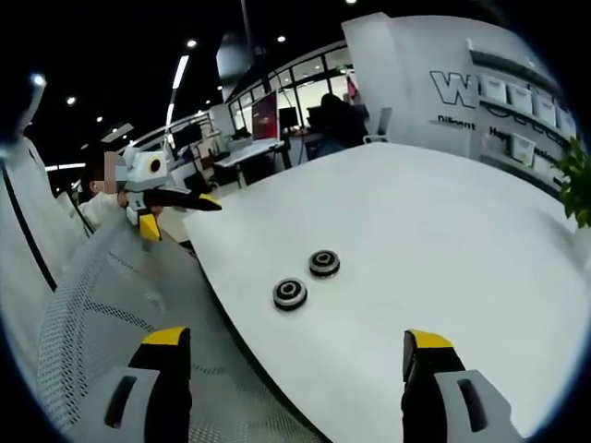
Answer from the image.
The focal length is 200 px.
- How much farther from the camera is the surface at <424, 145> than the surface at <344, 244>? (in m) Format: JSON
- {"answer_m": 1.23}
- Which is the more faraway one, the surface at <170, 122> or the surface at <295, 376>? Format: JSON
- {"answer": "surface at <170, 122>"}
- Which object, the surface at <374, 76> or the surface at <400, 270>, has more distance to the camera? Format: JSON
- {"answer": "surface at <374, 76>"}
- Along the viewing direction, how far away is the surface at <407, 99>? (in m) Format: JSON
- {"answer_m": 1.45}
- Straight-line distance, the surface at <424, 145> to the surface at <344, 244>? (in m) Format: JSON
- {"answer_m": 1.98}
